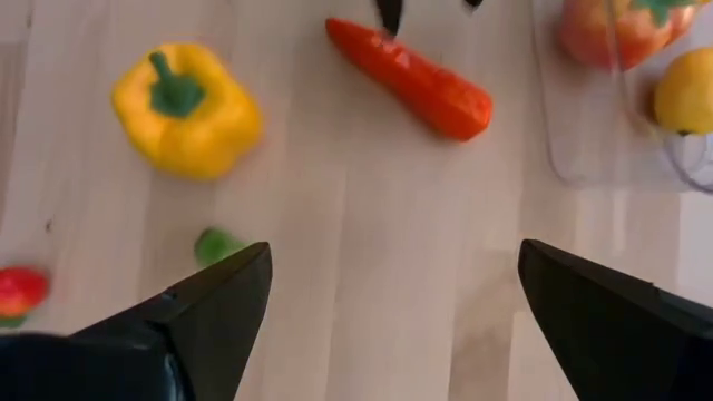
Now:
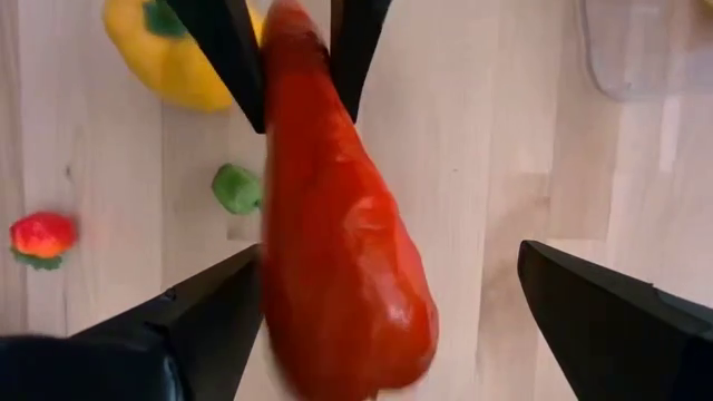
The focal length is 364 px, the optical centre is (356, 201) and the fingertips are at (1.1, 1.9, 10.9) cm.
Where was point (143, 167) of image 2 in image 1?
[126, 228]
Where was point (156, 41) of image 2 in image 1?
[157, 122]
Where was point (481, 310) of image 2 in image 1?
[451, 378]
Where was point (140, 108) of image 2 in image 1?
[133, 173]
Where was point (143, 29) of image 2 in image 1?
[146, 108]
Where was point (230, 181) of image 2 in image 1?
[213, 243]
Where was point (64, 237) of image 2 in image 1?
[32, 295]
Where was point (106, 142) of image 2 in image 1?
[92, 201]
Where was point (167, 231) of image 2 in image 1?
[143, 291]
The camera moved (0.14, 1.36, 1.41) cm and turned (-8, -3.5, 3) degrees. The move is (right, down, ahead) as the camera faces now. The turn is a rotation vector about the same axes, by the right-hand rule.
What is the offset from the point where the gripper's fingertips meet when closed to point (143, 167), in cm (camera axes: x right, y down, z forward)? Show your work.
Match in image 1: (126, 228)
Lens distortion: small
With the camera's turn undone = (126, 228) rotated by (8, 3.5, -3) degrees = (157, 188)
Disparity in y = 188 - 167 = 21 px
Pixels from centre = 188 - 201 = -13 px
Depth = (focal length × move down - pixels from centre × move ahead) / disparity = (364 × 1.36 - (-13) × 1.41) / 21 = (495.04 - (-18.33)) / 21 = 513.37 / 21 = 24.4 cm
Right of the camera ≈ -14.5 cm
Down from the camera ≈ -2.3 cm
Offset = (right, down, depth) - fingertips = (-14.5, -2.3, 24.4) - (1.1, 1.9, 10.9) = (-15.6, -4.2, 13.5) cm
Would closing now pinch that exact spot? no
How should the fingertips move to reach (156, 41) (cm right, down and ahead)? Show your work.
Match in image 1: (157, 122)
Lens distortion: small
With the camera's turn undone = (157, 122) rotated by (8, 3.5, -3) degrees = (173, 80)
Disparity in y = 80 - 41 = 39 px
Pixels from centre = 80 - 201 = -121 px
Depth = (focal length × move down - pixels from centre × move ahead) / disparity = (364 × 1.36 - (-121) × 1.41) / 39 = (495.04 - (-170.61)) / 39 = 665.65 / 39 = 17.1 cm
Right of the camera = (x - centre x) × depth / focal length = (156 - 356) × 17.1 / 364 = -9.4 cm
Down from the camera = (y - centre y) × depth / focal length = (41 - 201) × 17.1 / 364 = -7.5 cm
Offset = (right, down, depth) - fingertips = (-9.4, -7.5, 17.1) - (1.1, 1.9, 10.9) = (-10.5, -9.4, 6.2) cm
Would closing now pinch that exact spot? no
